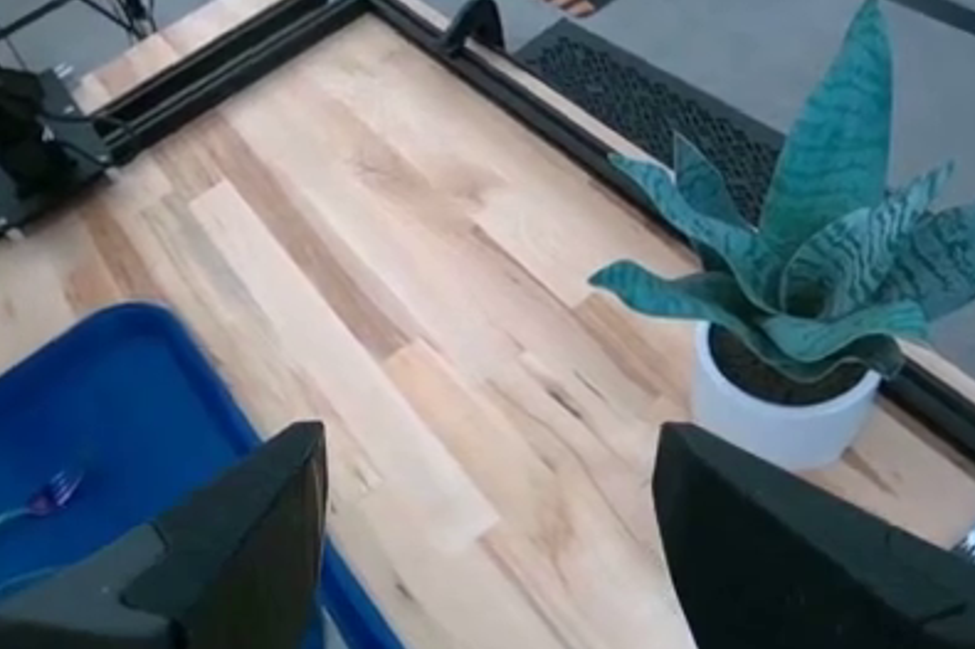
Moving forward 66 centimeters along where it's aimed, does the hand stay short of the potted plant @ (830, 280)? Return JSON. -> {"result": false}
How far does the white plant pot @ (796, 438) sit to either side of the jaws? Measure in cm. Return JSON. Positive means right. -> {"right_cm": 19.6}
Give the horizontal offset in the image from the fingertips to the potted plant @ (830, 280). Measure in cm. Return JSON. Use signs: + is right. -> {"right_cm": 18.7}
